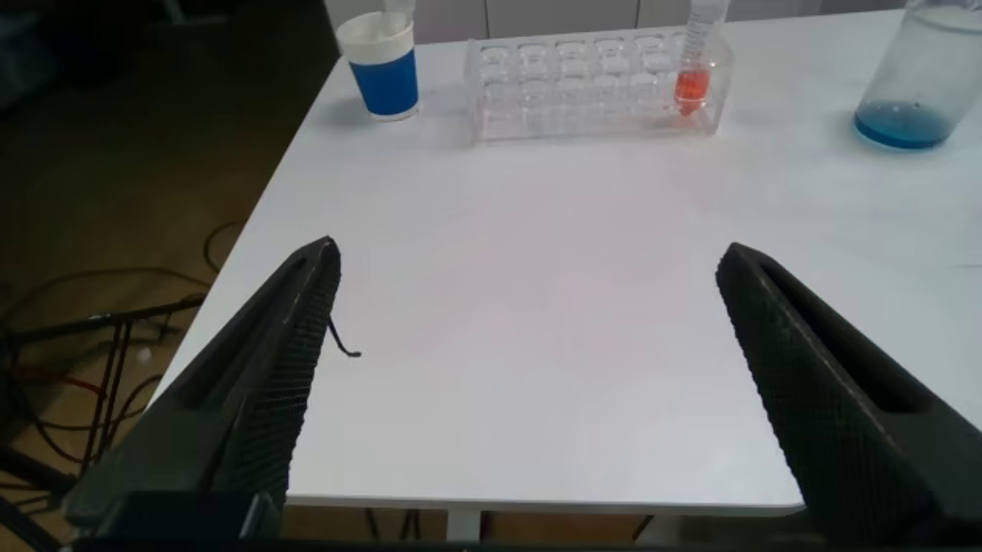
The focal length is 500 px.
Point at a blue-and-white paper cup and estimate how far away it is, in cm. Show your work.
Position in the image: (376, 32)
Edge pixels: (352, 69), (414, 63)
Span in pixels = √((414 − 352)² + (69 − 63)²) = 62 px
Real span ≈ 6.3 cm
Depth = focal length × real span / span in pixels = 500 × 6.3 / 62 = 50.8 cm
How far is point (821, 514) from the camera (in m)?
0.082
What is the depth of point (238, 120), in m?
2.139
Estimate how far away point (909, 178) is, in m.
0.404
